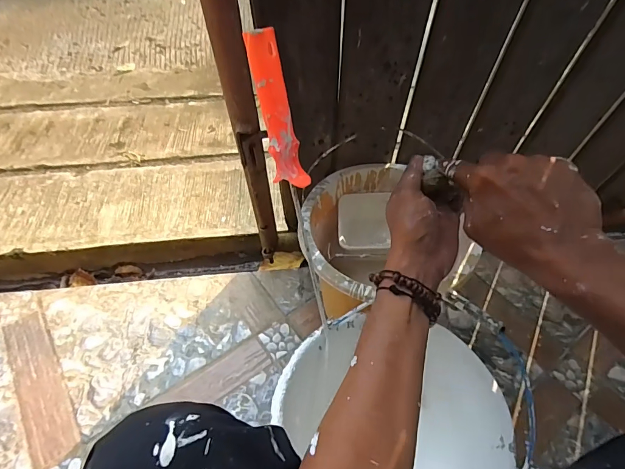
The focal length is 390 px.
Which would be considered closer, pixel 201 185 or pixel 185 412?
pixel 185 412

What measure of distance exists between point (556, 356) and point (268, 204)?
62.9cm

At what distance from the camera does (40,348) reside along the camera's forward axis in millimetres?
772

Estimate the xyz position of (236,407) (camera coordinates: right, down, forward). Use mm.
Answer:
(-133, 303, 686)

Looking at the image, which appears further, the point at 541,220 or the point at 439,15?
the point at 439,15

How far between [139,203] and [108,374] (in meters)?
0.458

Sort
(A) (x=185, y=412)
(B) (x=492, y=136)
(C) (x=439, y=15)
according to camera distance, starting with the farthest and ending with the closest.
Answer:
(B) (x=492, y=136)
(C) (x=439, y=15)
(A) (x=185, y=412)

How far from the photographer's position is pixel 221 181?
3.506 ft

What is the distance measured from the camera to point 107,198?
103.8 centimetres

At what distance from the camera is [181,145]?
1.166 meters

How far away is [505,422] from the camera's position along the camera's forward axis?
0.468 metres

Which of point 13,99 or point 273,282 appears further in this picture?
point 13,99

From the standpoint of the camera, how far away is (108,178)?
1.088 metres

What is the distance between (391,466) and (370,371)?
6.9 cm

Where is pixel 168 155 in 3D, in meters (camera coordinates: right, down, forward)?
(-0.417, -0.229, 1.144)

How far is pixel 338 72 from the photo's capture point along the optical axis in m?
0.568

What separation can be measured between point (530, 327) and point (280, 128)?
660 mm

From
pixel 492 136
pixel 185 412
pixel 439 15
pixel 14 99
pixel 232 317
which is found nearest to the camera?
pixel 185 412

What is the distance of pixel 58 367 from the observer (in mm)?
748

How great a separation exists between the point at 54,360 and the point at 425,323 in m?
0.735

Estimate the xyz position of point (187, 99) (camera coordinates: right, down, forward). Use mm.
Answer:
(-418, -452, 1317)

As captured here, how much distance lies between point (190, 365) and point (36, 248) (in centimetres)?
51.7

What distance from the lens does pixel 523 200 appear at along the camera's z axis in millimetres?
296
